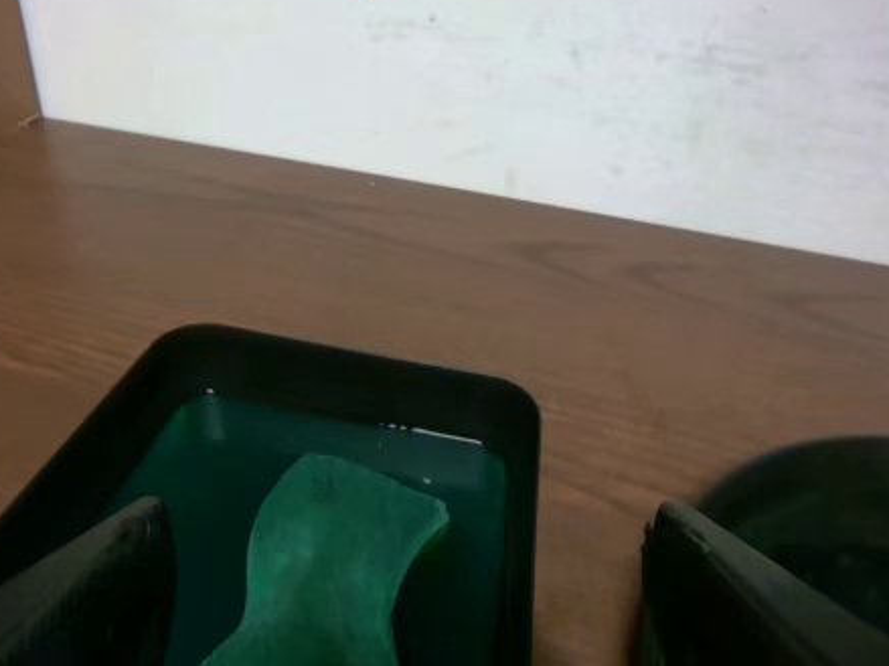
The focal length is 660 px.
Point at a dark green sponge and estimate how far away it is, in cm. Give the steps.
Pixel: (347, 525)
Endpoints: (248, 553), (392, 606)
Apparent size = √((392 - 248)² + (606 - 553)²) = 153 px
Actual size ≈ 5.8 cm
Distance = focal length × actual size / apparent size = 660 × 5.8 / 153 = 25.0 cm
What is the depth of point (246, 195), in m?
0.566
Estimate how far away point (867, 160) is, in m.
0.522
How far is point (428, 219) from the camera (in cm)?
55.6
